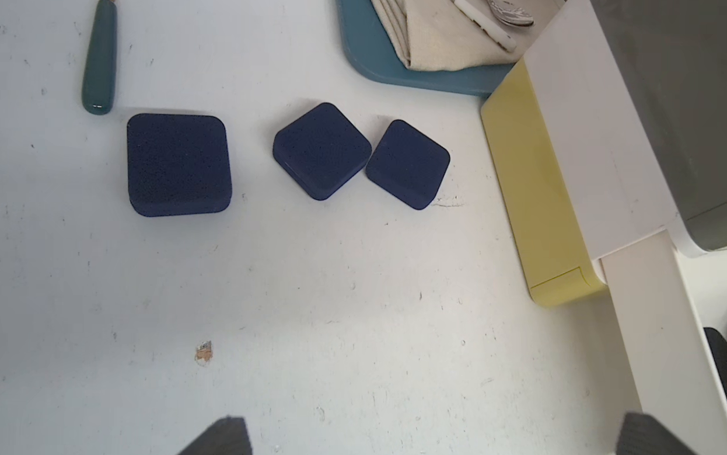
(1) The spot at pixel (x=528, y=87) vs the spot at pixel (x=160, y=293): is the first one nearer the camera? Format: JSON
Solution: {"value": false}
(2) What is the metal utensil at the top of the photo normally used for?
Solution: Eating food
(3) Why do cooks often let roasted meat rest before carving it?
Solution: Resting helps the meat keep more of its juices when it is cut.
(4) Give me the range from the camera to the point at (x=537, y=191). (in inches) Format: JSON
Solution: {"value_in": 12.3}
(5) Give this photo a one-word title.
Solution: Tabletop
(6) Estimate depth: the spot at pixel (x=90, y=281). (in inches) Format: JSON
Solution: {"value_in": 9.8}
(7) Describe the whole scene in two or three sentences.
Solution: Three dark blue rounded square pieces lie on a scuffed white surface, with a green handle at the top left. At the top is a teal tray holding a beige cloth and a utensil, and on the right is a yellow, white and grey object. The blurry dark tips of a gripper show at the bottom edge.
